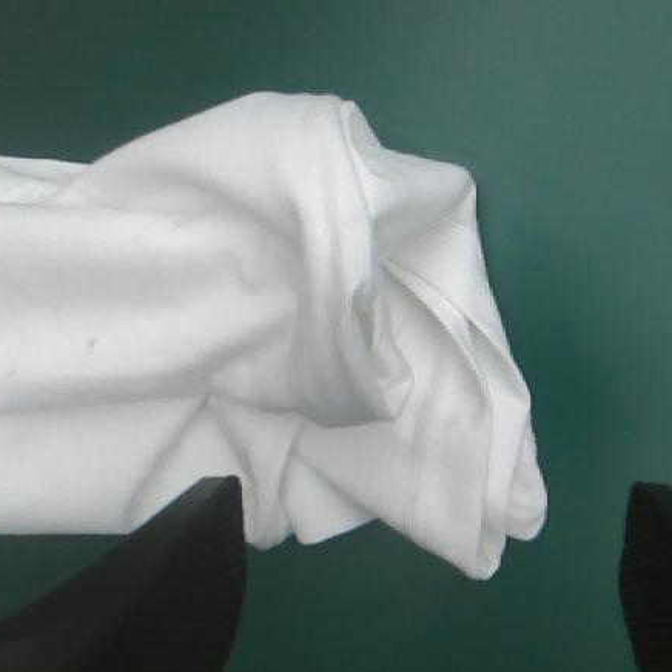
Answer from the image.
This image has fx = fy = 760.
Input: is the cloth @ (250, 296) left of the jaws
Output: Yes.
Input: find the forward offset of the cloth @ (250, 296) from the fingertips along the approach axis
Answer in centimeters.
Output: 8.9 centimeters.
Input: What is the vertical displacement of the cloth @ (250, 296) from the gripper axis in the end effector's frame? Answer in centimeters.
Output: Up 1.1 centimeters.
